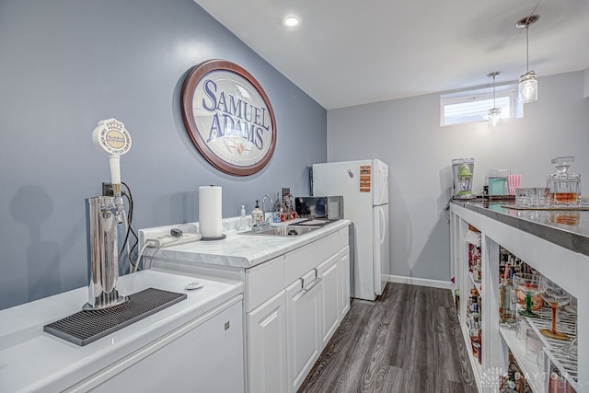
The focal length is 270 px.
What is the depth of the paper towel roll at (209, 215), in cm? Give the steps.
Opposite edges: (209, 185), (211, 238)
Real span ≈ 31.5 cm
Span in pixels = √((211 - 209)² + (238 - 185)²) = 53 px
Distance = focal length · real span / span in pixels = 270 · 31.5 / 53 = 160.5 cm
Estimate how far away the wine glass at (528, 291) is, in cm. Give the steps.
Opposite edges: (526, 274), (526, 315)
Real span ≈ 17.7 cm
Span in pixels = 315 - 274 = 41 px
Distance = focal length · real span / span in pixels = 270 · 17.7 / 41 = 116.6 cm
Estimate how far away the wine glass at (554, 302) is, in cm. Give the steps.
Opposite edges: (554, 282), (554, 338)
Real span ≈ 18.9 cm
Span in pixels = 338 - 282 = 56 px
Distance = focal length · real span / span in pixels = 270 · 18.9 / 56 = 91.1 cm
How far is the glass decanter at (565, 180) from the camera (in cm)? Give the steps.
Opposite edges: (563, 156), (563, 204)
Real span ≈ 23.9 cm
Span in pixels = 204 - 156 = 48 px
Distance = focal length · real span / span in pixels = 270 · 23.9 / 48 = 134.4 cm
